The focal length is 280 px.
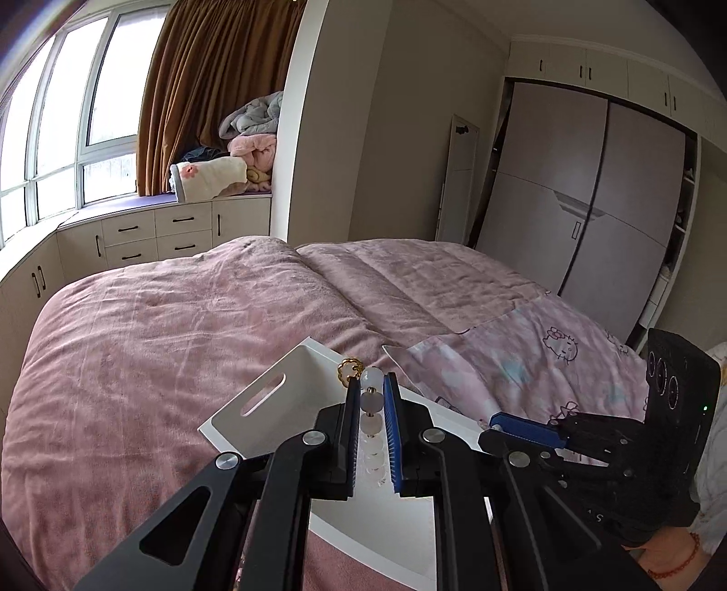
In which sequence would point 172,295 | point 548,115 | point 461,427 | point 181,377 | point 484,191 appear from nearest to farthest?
point 461,427 < point 181,377 < point 172,295 < point 548,115 < point 484,191

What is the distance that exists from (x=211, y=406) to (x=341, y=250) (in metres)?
0.723

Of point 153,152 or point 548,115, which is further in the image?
point 548,115

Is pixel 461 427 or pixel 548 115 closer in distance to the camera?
pixel 461 427

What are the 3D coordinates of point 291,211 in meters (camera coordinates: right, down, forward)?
(-0.389, -0.531, 1.348)

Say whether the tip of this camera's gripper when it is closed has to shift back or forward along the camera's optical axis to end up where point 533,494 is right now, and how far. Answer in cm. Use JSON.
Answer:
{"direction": "back", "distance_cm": 8.3}

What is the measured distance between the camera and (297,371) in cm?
36.2

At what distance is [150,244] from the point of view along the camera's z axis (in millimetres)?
1219

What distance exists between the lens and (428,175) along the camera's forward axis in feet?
6.047

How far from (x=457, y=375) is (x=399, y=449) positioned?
0.440 meters

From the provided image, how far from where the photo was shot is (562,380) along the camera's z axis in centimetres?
55.9

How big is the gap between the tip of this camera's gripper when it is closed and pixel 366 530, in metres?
0.246

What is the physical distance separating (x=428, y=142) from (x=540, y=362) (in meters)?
1.716

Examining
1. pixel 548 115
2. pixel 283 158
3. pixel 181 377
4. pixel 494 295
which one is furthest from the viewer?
pixel 548 115

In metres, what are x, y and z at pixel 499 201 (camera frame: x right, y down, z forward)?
(1.183, -1.005, 2.145)

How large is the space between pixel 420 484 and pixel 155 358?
0.497m

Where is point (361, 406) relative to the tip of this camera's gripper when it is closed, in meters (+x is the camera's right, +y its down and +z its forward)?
(-0.002, 0.005, -0.013)

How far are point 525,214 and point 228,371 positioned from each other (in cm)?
238.4

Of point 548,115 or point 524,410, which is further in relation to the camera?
point 548,115

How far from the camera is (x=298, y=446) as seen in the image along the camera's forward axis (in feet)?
0.235

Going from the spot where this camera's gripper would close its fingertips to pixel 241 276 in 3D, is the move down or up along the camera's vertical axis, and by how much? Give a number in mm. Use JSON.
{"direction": "up", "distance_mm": 122}

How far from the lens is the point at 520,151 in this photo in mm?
1824

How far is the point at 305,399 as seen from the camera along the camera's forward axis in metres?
0.394

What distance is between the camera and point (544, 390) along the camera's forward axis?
51.0cm

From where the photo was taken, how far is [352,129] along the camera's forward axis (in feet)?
4.122

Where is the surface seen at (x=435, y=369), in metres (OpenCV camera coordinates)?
(0.125, 0.100, 0.487)

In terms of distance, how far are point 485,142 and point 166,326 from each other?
2.592 metres
